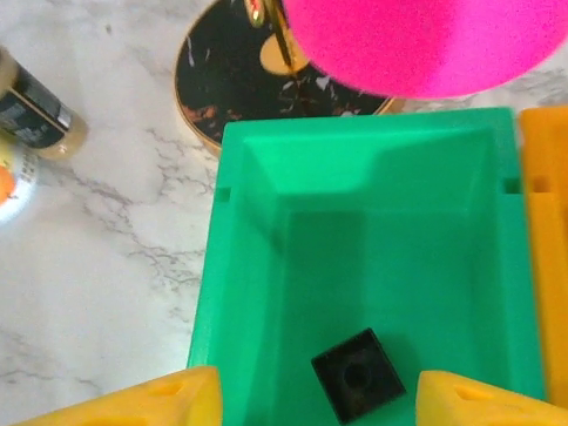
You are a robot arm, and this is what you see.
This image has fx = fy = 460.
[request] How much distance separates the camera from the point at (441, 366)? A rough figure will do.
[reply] 21 centimetres.
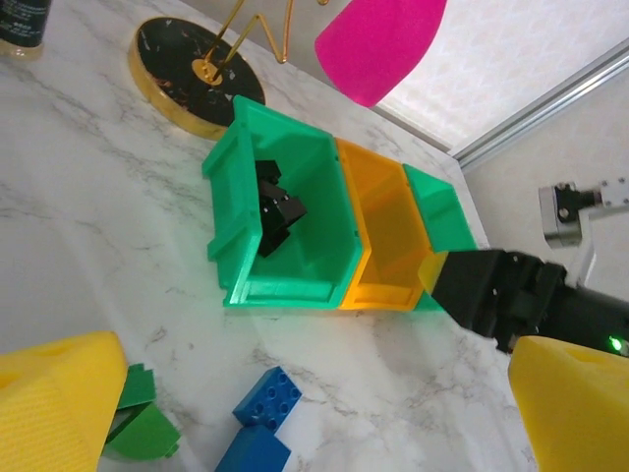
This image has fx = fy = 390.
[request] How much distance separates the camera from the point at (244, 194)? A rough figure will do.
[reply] 30 centimetres.
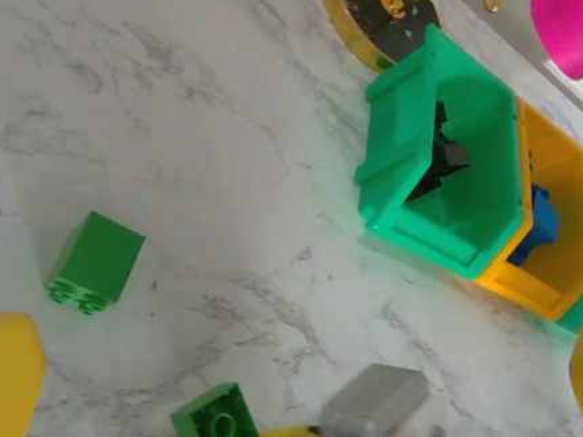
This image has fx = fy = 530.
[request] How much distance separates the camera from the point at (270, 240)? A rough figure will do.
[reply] 37 centimetres.
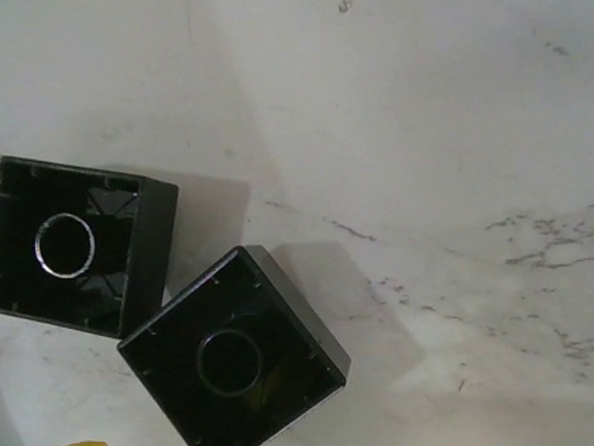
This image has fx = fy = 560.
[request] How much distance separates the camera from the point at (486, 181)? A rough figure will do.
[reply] 12 centimetres.
